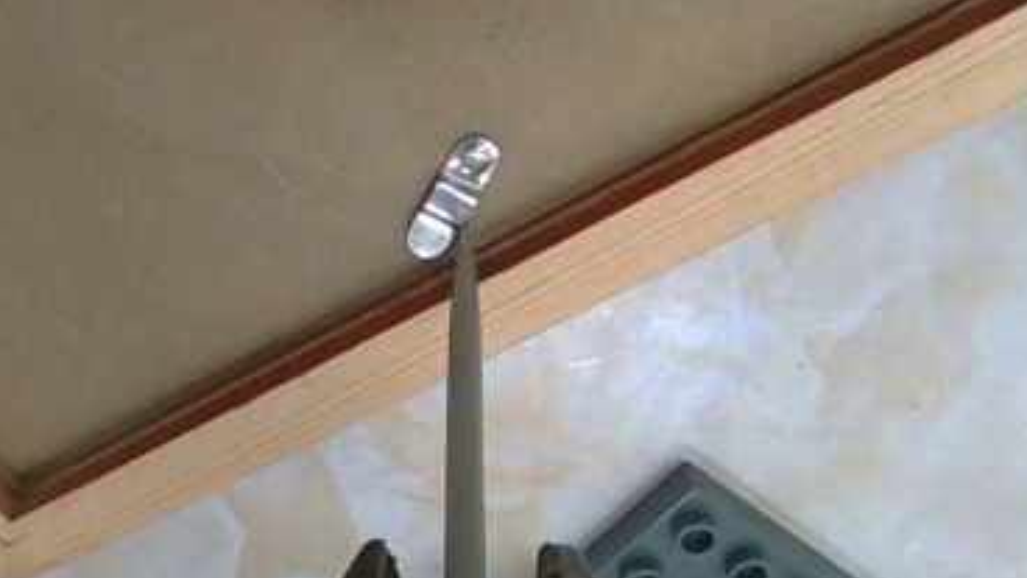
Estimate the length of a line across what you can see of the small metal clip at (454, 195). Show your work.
Real span ≈ 2.4 cm
Edges: (421, 257), (487, 137)
Span in pixels = sqrt((487 - 421)^2 + (257 - 137)^2) = 137 px
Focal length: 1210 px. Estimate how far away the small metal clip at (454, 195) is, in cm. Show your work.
Depth = focal length * real span / span in pixels = 1210 * 2.4 / 137 = 21.2 cm
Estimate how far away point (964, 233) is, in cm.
22.4
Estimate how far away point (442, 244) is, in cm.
21.3
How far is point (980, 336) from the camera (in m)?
0.24
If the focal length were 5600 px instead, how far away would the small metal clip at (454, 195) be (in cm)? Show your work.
Depth = focal length * real span / span in pixels = 5600 * 2.4 / 137 = 98.1 cm
